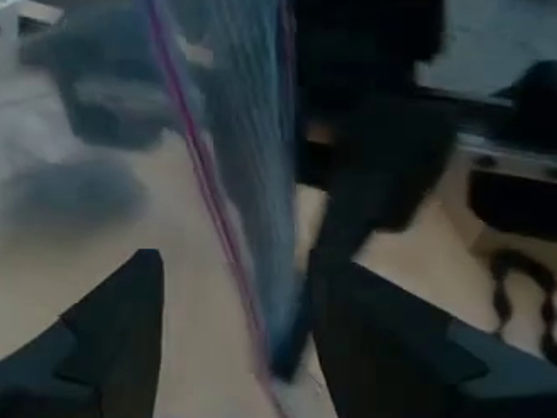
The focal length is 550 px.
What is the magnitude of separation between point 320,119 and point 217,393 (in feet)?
0.609

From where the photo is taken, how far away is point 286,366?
132 mm

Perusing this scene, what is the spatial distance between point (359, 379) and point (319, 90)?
0.110 m

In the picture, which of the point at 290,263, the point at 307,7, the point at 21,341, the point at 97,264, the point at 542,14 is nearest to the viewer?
the point at 290,263

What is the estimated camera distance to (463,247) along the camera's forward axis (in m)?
0.508

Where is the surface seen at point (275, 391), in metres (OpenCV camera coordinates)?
(-0.003, 0.103, 0.319)

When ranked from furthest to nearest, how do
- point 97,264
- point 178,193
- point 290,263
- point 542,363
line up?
point 178,193, point 97,264, point 290,263, point 542,363

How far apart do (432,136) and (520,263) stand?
38.5cm

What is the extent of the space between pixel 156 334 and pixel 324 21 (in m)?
0.116

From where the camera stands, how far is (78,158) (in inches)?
17.18

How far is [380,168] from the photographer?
15.8 cm

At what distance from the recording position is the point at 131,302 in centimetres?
8.0

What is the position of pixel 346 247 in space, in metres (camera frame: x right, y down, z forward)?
(0.017, 0.010, 0.153)

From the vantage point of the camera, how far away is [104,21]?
0.163 m

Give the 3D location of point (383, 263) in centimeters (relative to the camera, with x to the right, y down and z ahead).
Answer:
(8.0, 4.2, 45.4)

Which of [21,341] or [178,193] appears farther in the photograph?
[178,193]

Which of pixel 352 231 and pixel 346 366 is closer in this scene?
pixel 346 366

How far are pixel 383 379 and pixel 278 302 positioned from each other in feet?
0.194

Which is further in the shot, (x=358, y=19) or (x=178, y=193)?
(x=178, y=193)

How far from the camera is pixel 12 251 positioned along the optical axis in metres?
0.333

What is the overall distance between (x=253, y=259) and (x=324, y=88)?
6.6 centimetres

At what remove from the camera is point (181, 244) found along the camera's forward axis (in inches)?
15.45

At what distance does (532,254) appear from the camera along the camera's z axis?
1.649 ft
